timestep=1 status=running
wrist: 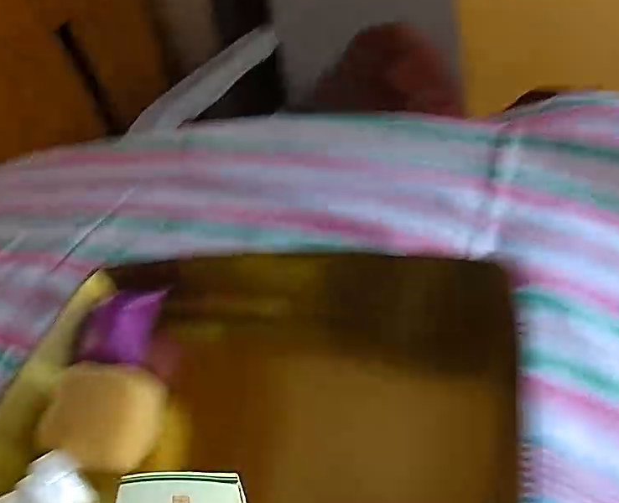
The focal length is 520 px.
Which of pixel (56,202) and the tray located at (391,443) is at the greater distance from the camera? Pixel (56,202).
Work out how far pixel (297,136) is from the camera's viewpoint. 0.517 m.
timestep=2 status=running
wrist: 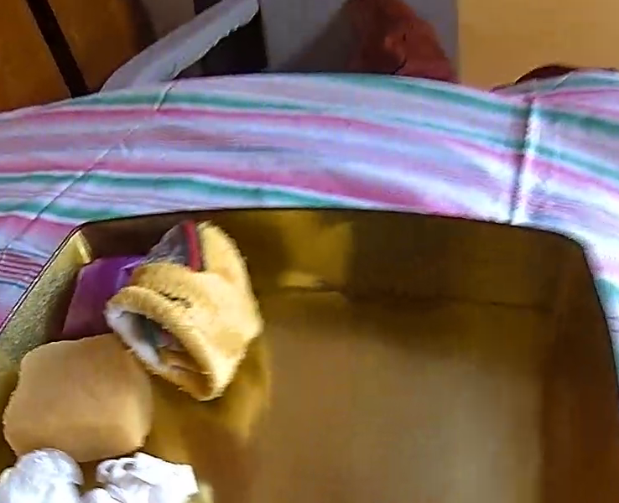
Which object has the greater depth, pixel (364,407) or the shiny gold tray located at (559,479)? Pixel (364,407).
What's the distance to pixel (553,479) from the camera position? 0.186 m.
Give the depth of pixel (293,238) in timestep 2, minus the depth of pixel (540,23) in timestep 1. -0.490 m.
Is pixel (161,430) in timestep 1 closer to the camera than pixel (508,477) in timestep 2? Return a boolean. False
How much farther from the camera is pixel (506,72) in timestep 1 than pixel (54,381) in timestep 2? 0.632 m.
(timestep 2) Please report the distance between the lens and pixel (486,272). 0.246 m.
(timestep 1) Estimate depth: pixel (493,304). 0.272 m.
